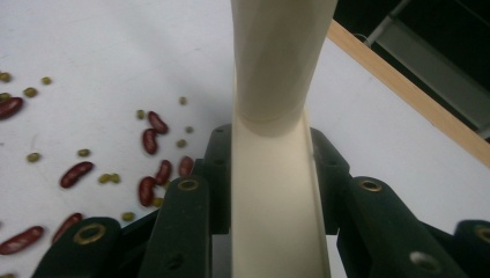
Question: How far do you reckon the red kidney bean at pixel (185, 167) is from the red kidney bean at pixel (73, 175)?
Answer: Roughly 53 mm

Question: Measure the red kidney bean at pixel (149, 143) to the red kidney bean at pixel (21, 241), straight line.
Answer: Roughly 67 mm

